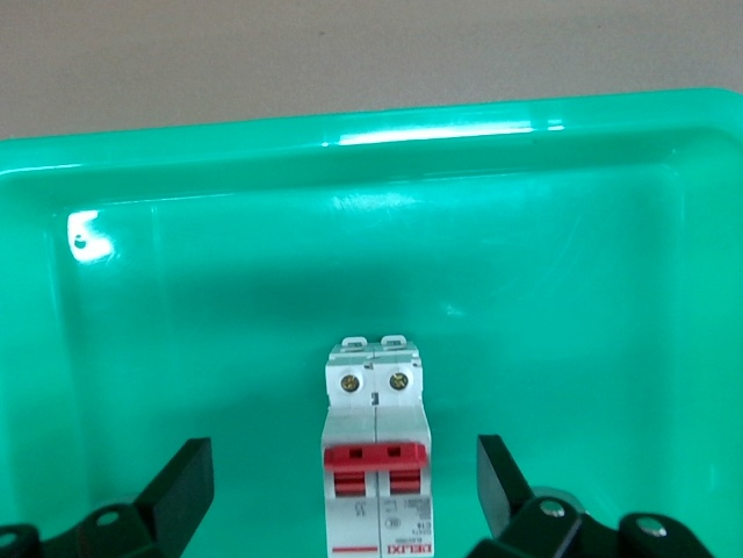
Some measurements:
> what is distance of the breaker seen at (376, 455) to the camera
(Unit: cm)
14.3
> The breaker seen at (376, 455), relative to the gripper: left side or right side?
right
